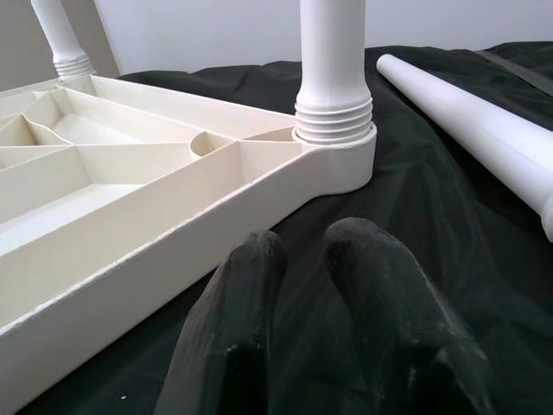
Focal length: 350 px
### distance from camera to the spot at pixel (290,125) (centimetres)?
22.5

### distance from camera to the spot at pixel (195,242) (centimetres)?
14.4

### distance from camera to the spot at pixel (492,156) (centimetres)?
18.3

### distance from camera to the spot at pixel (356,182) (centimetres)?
20.3

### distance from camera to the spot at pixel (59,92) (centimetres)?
38.8

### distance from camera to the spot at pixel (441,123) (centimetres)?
24.8

